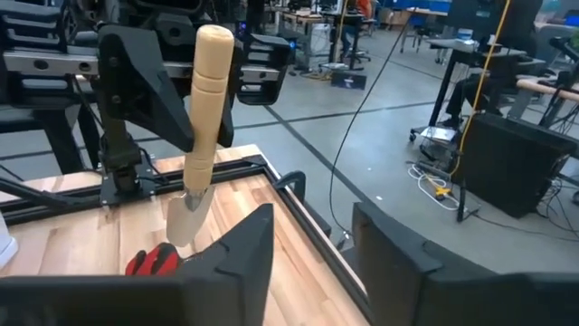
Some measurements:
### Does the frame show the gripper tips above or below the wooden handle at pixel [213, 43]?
below

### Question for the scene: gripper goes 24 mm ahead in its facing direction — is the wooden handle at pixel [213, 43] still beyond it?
yes

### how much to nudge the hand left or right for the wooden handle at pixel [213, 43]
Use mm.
left by 43

